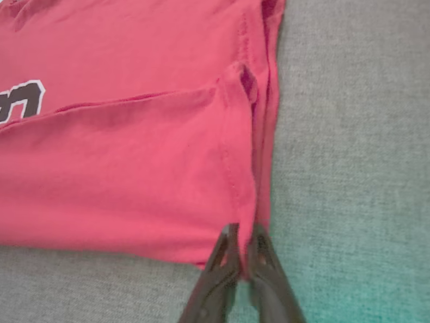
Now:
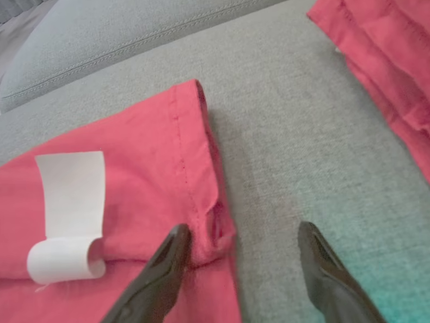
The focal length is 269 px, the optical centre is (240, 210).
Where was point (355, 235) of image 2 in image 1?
[401, 83]
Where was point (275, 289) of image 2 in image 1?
[328, 103]
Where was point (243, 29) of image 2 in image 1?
out of view
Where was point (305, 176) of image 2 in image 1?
[378, 39]
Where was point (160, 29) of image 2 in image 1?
out of view
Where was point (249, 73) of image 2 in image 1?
out of view
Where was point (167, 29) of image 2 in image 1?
out of view
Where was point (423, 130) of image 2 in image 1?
out of view
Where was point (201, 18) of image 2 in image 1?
out of view
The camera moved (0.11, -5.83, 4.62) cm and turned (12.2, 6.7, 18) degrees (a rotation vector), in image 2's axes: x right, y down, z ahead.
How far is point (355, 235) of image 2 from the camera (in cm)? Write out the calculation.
Same point in image 1: (401, 83)
Lens distortion: small
Without the rotation = (401, 83) rotated by (-12.2, -6.7, -18) degrees = (318, 119)
Disparity in y = 119 − 235 = -116 px
Pixels from centre = 119 − 210 = -91 px
Depth = (focal length × move down − pixels from centre × move ahead) / disparity = (269 × (-5.83) − (-91) × 4.62) / (-116) = (-1568.27 − (-420.42)) / (-116) = -1147.85 / (-116) = 9.9 cm
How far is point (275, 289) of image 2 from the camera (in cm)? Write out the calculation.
Same point in image 1: (328, 103)
Lens distortion: small
Without the rotation = (328, 103) rotated by (-12.2, -6.7, -18) degrees = (265, 151)
Disparity in y = 151 − 289 = -138 px
Pixels from centre = 151 − 210 = -59 px
Depth = (focal length × move down − pixels from centre × move ahead) / disparity = (269 × (-5.83) − (-59) × 4.62) / (-138) = (-1568.27 − (-272.58)) / (-138) = -1295.69 / (-138) = 9.4 cm
